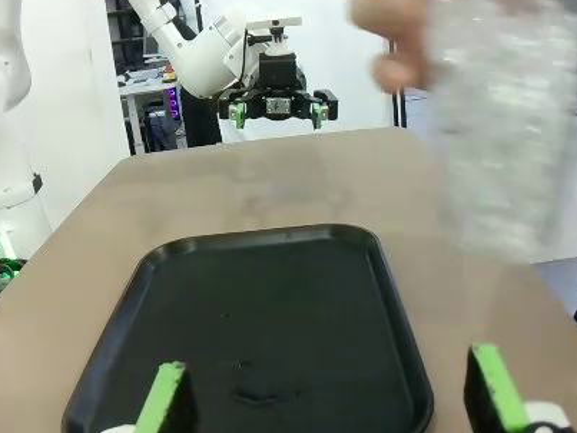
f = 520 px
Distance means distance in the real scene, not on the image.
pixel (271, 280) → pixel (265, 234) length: 8 cm
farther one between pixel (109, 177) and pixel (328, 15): pixel (328, 15)
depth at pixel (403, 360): 39 cm
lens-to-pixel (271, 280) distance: 53 cm
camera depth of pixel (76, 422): 34 cm
